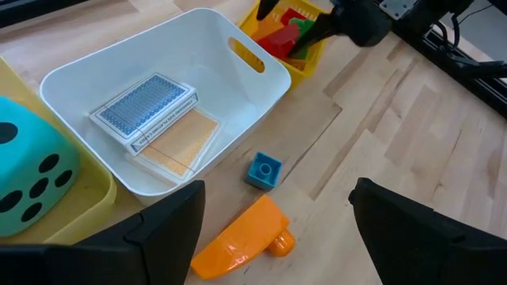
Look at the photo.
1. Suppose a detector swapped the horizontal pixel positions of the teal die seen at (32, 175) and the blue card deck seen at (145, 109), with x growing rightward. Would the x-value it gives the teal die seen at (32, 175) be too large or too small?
Too large
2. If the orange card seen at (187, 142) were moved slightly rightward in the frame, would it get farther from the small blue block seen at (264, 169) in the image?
No
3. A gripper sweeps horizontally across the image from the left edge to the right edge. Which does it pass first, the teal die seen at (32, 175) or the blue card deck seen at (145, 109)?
The teal die
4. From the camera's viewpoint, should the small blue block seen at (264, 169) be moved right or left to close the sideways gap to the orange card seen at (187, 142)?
Left
